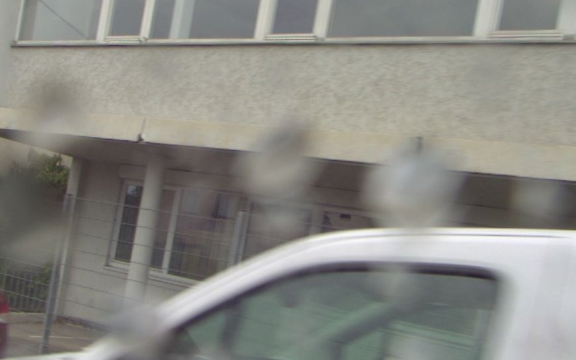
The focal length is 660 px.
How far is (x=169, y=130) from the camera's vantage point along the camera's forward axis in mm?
9030

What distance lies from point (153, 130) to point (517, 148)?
4.70 meters

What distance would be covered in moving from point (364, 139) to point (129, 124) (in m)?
3.51

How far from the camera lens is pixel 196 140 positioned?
28.9 feet

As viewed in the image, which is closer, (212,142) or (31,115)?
(212,142)

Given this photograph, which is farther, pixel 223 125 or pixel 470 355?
pixel 223 125

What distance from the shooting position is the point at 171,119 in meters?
9.55

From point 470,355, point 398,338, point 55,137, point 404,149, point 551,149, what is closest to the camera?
point 470,355

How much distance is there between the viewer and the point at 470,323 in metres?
1.62

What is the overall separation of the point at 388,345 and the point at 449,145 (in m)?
5.92

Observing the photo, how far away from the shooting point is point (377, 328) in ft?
5.60

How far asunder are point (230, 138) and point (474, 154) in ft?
10.00

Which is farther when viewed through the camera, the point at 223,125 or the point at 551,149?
the point at 223,125

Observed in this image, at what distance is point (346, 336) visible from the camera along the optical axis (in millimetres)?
1741

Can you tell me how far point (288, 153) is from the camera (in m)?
8.17

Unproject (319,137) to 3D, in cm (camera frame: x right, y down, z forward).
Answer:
(36, -48, 805)

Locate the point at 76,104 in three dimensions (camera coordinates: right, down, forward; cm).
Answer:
(-335, -115, 1043)

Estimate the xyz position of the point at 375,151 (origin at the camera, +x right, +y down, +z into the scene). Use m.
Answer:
(0.98, -0.30, 7.73)

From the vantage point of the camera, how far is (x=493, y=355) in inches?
62.0

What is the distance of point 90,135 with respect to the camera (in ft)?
31.6

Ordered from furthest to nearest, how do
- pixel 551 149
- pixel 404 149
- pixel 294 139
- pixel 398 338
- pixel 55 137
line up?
pixel 55 137 > pixel 294 139 > pixel 404 149 > pixel 551 149 > pixel 398 338

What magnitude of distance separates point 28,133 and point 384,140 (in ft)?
19.1

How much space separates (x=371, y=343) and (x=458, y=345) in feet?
0.73
